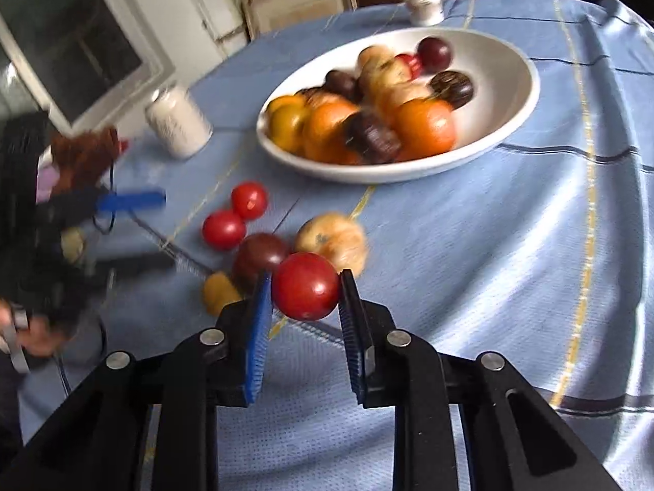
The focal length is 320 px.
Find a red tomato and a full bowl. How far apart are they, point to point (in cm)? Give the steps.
Red tomato: pixel (306, 285), depth ≈ 10.9 cm
Full bowl: pixel (517, 107), depth ≈ 18.0 cm
Difference in the image plane ≈ 17.7 cm
Depth difference = 18.0 - 10.9 = 7.1 cm
Total distance = √(difference in the image plane² + depth difference²) = √(17.7² + 7.1²) = 19.1 cm
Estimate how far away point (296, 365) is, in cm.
15.0
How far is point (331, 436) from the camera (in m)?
0.116
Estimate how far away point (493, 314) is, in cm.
12.7
